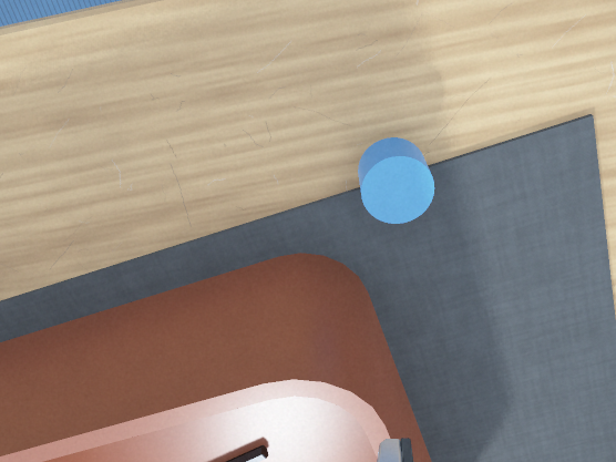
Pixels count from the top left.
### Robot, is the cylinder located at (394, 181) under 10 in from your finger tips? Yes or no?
yes

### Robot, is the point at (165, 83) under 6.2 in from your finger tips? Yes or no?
no

